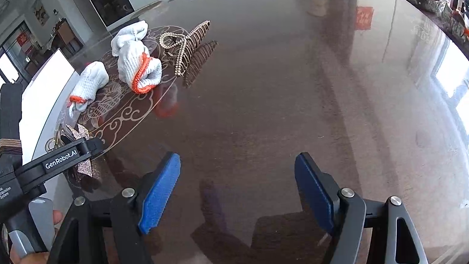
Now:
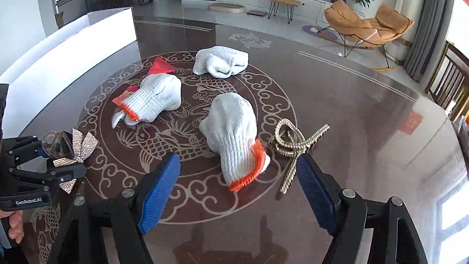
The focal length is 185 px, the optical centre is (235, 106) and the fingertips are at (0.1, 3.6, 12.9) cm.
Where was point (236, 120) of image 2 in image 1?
[126, 51]
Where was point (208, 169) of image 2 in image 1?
[131, 97]
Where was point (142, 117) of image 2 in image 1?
[84, 97]
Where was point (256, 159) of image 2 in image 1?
[142, 61]
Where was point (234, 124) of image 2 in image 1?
[126, 54]
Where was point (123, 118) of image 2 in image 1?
[74, 106]
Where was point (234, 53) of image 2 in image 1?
[133, 25]
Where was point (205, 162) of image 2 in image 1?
[129, 95]
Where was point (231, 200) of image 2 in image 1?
[148, 104]
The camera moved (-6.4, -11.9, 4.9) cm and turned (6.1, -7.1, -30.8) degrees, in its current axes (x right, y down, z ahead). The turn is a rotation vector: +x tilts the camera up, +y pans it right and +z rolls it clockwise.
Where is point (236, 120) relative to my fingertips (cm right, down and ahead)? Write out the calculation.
In image 1: (126, 51)
Lens distortion: too large to triangulate
Estimated depth ~ 17.8 cm
Right of the camera = (x - centre x) * depth / focal length = (236 - 235) * 17.8 / 185 = 0.1 cm
Down from the camera = (y - centre y) * depth / focal length = (120 - 106) * 17.8 / 185 = 1.3 cm
From the fingertips = (right, down, depth) - fingertips = (0.1, 1.3, 17.8) - (0.1, 3.6, 12.9) = (0.0, -2.3, 4.9) cm
Between the fingers? no
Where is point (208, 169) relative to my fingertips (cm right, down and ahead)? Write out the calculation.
In image 1: (131, 97)
Lens distortion: too large to triangulate
Estimated depth ~ 18.8 cm
Right of the camera ~ -2.9 cm
Down from the camera ~ 6.8 cm
From the fingertips = (right, down, depth) - fingertips = (-2.9, 6.8, 18.8) - (0.1, 3.6, 12.9) = (-3.0, 3.2, 5.9) cm
Between the fingers? no
